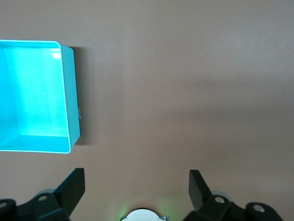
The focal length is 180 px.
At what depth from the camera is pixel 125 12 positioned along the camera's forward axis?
1.713 ft

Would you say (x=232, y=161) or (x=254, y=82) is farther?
(x=232, y=161)

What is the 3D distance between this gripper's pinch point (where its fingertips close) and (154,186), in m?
0.562

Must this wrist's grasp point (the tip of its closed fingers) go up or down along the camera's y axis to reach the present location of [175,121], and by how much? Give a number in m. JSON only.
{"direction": "up", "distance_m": 0.032}

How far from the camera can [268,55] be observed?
0.545 m

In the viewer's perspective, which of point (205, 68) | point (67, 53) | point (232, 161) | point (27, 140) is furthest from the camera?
point (232, 161)

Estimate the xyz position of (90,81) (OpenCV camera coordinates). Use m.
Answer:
(-0.187, -0.100, 0.579)

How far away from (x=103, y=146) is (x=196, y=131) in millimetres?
333

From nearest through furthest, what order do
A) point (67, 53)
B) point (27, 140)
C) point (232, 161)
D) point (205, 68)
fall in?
1. point (67, 53)
2. point (205, 68)
3. point (27, 140)
4. point (232, 161)

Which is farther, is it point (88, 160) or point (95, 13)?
point (88, 160)

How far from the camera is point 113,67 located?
56.5 cm

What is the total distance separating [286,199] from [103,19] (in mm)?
915

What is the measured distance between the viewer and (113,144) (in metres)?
0.637

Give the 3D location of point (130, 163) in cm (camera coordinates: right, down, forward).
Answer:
(-6.7, 19.0, 65.6)

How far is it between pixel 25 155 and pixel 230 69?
779mm

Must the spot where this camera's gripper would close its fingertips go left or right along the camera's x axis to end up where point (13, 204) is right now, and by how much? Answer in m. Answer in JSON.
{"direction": "left", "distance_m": 0.065}

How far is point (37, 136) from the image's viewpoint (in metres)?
0.633

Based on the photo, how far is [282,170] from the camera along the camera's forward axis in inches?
25.53

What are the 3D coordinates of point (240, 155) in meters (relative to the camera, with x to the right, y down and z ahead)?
(0.329, 0.154, 0.636)

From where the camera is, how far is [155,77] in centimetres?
57.1

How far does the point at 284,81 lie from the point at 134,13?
1.683 ft

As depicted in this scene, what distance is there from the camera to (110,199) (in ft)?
2.300

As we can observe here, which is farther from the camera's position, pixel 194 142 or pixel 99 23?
pixel 194 142

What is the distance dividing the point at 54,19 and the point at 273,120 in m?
0.774

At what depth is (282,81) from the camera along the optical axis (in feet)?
1.852

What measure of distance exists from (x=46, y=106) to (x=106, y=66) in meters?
0.254

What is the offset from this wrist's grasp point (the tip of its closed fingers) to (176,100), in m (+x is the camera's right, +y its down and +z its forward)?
(0.103, -0.103, 0.424)
